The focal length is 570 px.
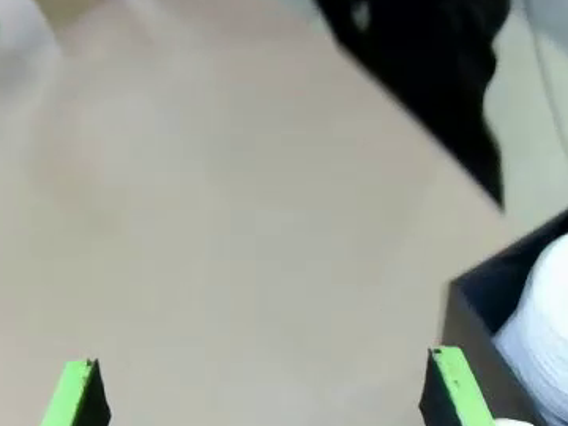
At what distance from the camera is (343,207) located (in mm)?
476

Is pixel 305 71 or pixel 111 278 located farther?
pixel 305 71

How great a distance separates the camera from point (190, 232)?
49.1cm

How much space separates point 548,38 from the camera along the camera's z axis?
1.814 meters

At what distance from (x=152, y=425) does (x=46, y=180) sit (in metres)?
0.300

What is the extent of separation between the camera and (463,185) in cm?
46.6

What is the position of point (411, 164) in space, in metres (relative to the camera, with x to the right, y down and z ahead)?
(0.110, -0.041, 0.487)

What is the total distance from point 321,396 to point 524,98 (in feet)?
4.867

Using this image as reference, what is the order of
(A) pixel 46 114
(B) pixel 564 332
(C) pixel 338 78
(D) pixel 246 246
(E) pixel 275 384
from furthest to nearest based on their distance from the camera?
(A) pixel 46 114 → (C) pixel 338 78 → (D) pixel 246 246 → (E) pixel 275 384 → (B) pixel 564 332

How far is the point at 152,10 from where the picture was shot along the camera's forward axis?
713mm

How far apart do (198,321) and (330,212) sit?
14.0 cm

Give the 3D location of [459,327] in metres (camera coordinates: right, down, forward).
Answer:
(0.089, 0.057, 0.278)

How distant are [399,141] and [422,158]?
2.8 centimetres

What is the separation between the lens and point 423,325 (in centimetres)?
40.3

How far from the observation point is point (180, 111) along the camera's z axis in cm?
58.5

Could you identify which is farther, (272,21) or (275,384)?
(272,21)

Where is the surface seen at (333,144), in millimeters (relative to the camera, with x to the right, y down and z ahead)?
(45, -62, 517)

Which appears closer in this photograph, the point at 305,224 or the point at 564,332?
the point at 564,332

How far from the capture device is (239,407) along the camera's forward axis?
0.392 metres

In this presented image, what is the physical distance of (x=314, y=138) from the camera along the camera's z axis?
0.524 m

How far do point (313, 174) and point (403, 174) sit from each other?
0.078 metres

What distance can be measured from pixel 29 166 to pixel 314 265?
0.345 meters

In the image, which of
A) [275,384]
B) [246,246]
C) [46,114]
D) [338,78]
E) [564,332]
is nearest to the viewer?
[564,332]
